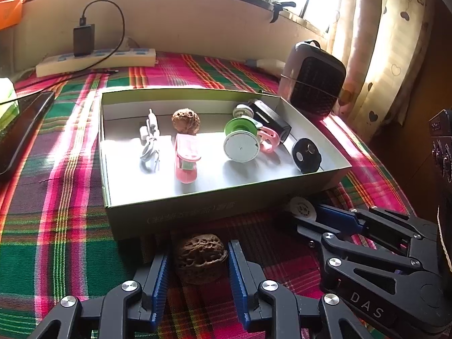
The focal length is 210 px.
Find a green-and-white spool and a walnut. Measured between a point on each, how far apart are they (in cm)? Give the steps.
Green-and-white spool: pixel (241, 139), depth: about 17.9 cm
Walnut: pixel (186, 121), depth: about 19.4 cm
Offset in the image plane: about 5.5 cm
Depth offset = 19.4 - 17.9 = 1.5 cm
Straight-line distance = sqrt(offset in the image plane^2 + depth offset^2) = sqrt(5.5^2 + 1.5^2) = 5.7 cm
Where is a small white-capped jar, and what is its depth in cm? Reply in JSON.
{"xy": [301, 208], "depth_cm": 15.0}
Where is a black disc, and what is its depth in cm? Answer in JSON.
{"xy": [306, 154], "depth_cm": 20.4}
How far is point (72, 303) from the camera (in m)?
0.062
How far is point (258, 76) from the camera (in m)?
0.457
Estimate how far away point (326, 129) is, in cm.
33.5
